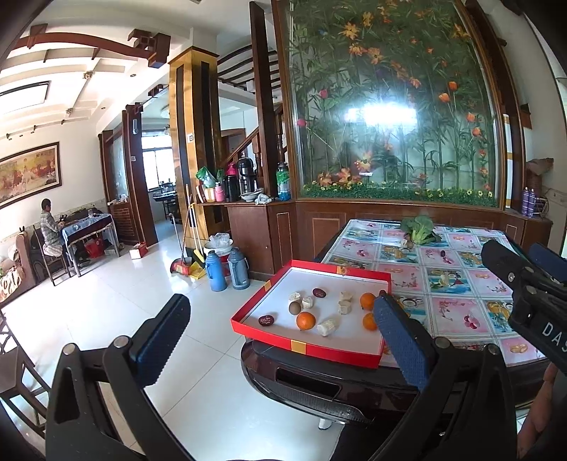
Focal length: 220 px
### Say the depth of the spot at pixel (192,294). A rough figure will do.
1.8 metres.

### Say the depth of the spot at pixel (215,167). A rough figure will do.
2.1 metres.

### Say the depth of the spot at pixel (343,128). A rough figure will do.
1.4 metres.

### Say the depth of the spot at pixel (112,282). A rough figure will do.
1.9 metres.

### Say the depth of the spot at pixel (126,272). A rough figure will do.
2.2 metres.

